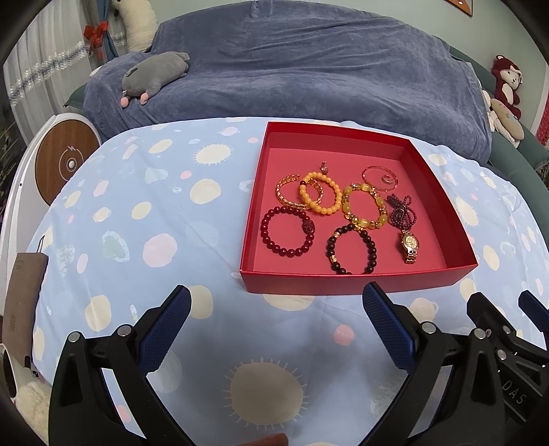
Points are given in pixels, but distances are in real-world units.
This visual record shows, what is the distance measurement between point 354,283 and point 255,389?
0.122 m

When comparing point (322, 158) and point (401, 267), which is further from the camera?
point (322, 158)

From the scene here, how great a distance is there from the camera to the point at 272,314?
0.578 feet

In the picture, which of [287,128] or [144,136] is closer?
[287,128]

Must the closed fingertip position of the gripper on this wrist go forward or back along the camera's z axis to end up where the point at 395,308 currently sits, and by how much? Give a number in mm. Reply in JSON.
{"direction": "back", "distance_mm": 58}

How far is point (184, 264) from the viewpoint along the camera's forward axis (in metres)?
0.206

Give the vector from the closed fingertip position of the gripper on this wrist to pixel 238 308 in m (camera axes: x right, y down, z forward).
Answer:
(-0.033, 0.043, 0.049)

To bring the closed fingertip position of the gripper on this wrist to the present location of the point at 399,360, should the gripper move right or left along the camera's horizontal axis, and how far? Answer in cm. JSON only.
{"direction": "right", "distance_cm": 4.7}

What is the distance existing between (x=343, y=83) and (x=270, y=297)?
95.2 centimetres

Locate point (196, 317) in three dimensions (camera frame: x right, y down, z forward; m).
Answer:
(-0.072, 0.087, 0.172)

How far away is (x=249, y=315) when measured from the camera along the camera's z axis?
6.92 inches

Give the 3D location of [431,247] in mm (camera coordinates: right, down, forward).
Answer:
(197, 31, 213)

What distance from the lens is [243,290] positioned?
19.1cm

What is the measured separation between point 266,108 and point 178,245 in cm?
71.5

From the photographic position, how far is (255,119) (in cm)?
41.9

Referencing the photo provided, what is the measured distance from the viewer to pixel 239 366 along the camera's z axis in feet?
0.479

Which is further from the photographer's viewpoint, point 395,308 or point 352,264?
point 352,264

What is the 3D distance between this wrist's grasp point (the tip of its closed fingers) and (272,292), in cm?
6.1

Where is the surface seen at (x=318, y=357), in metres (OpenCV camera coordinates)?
(0.037, 0.114, 0.151)

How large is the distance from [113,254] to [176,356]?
156 millimetres

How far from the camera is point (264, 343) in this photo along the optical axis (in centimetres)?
16.0

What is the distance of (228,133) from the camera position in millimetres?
380

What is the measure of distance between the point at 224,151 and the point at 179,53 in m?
1.124

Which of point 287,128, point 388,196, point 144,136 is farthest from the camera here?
point 144,136

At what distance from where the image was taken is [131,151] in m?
0.360

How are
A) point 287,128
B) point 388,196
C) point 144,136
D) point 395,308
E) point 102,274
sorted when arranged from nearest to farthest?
point 395,308, point 102,274, point 388,196, point 287,128, point 144,136

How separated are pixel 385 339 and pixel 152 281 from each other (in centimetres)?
21.6
